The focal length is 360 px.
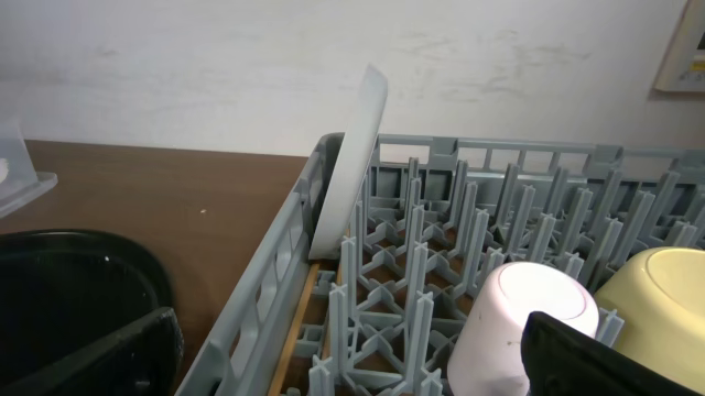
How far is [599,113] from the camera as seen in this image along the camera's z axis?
1.856 feet

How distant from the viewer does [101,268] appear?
0.375 meters

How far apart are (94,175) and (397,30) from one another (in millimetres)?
541

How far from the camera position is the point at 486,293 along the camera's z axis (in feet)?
0.661

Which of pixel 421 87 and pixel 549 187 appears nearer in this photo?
pixel 549 187

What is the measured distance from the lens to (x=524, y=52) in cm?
53.6

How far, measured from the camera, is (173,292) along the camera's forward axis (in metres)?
0.345

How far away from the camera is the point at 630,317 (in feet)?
0.736

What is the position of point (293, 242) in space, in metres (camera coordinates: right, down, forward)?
(-0.047, 0.039, 0.305)

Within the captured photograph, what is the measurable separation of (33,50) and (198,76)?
31.1 cm

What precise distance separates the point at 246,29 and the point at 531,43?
1.443 ft

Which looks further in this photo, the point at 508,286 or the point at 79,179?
the point at 79,179

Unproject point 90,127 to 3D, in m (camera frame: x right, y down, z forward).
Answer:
(-0.504, -0.137, 0.691)

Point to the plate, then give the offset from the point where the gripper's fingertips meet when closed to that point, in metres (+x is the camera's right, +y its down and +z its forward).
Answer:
(353, 165), offset (0.003, -0.057, 0.153)

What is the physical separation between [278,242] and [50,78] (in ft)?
2.257

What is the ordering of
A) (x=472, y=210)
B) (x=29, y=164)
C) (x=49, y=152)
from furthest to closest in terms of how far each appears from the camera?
(x=49, y=152) > (x=29, y=164) > (x=472, y=210)

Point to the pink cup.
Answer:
(518, 319)

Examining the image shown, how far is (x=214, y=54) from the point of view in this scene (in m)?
0.593

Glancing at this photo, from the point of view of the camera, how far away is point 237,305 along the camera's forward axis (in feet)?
0.658
